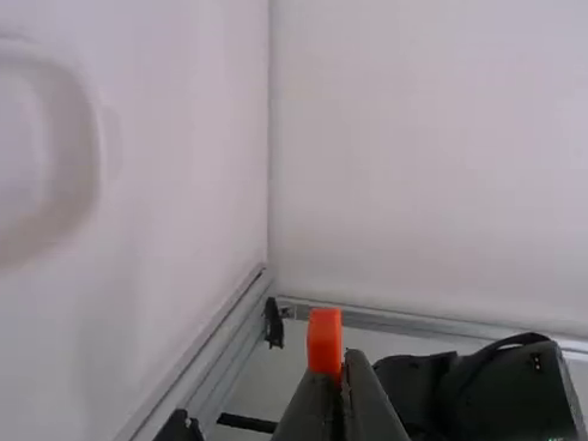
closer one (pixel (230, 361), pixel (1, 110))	Pixel (1, 110).
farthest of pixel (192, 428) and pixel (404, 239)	Pixel (404, 239).
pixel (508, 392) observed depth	24.0 cm.
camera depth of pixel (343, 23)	83.3 cm.
